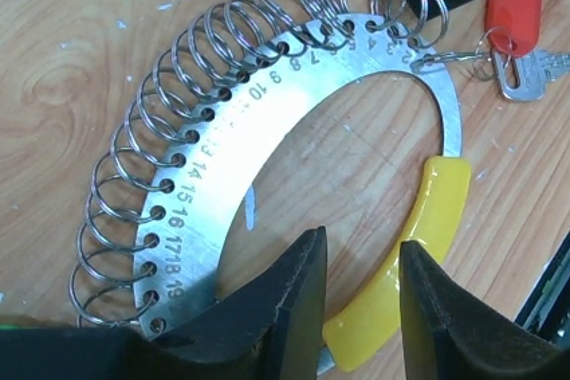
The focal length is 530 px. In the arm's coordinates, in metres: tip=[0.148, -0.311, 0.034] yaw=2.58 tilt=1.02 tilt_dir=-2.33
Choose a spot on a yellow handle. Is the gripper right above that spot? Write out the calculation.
Yellow handle: pixel (368, 322)
Where the gripper would land: (337, 247)
Gap right in the picture ~ 0.010 m
Gap up in the picture ~ -0.023 m
Picture right, in the arm's axes = (cos(yaw), sin(yaw)) = (cos(2.58), sin(2.58)) = (-0.846, 0.533)
Picture up, in the arm's axes = (-sin(yaw), cos(yaw)) = (-0.533, -0.846)
Move = gap right * picture right + gap up * picture up = 0.010 * (-0.846, 0.533) + (-0.023) * (-0.533, -0.846) = (0.004, 0.025) m
Goal = tip + move = (0.148, -0.311) + (0.004, 0.025) = (0.152, -0.286) m
Length of the move = sqrt(0.004**2 + 0.025**2) = 0.025 m
Lined up (within 0.02 m)? 0.025 >= 0.02, so no
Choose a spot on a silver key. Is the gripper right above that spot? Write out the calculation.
Silver key: pixel (539, 67)
Where the gripper would land: (337, 247)
Gap right in the picture ~ 0.078 m
Gap up in the picture ~ 0.071 m
Picture right, in the arm's axes = (cos(yaw), sin(yaw)) = (cos(2.58), sin(2.58)) = (-0.846, 0.533)
Picture up, in the arm's axes = (-sin(yaw), cos(yaw)) = (-0.533, -0.846)
Move = gap right * picture right + gap up * picture up = 0.078 * (-0.846, 0.533) + 0.071 * (-0.533, -0.846) = (-0.104, -0.018) m
Goal = tip + move = (0.148, -0.311) + (-0.104, -0.018) = (0.044, -0.329) m
Length of the move = sqrt((-0.104)**2 + (-0.018)**2) = 0.106 m
Lined up (within 0.02 m)? 0.106 >= 0.02, so no
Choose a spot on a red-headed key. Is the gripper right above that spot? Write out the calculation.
Red-headed key: pixel (513, 7)
Where the gripper would land: (337, 247)
Gap right in the picture ~ 0.063 m
Gap up in the picture ~ 0.091 m
Picture right, in the arm's axes = (cos(yaw), sin(yaw)) = (cos(2.58), sin(2.58)) = (-0.846, 0.533)
Picture up, in the arm's axes = (-sin(yaw), cos(yaw)) = (-0.533, -0.846)
Move = gap right * picture right + gap up * picture up = 0.063 * (-0.846, 0.533) + 0.091 * (-0.533, -0.846) = (-0.102, -0.043) m
Goal = tip + move = (0.148, -0.311) + (-0.102, -0.043) = (0.046, -0.354) m
Length of the move = sqrt((-0.102)**2 + (-0.043)**2) = 0.111 m
Lined up (within 0.02 m)? 0.111 >= 0.02, so no
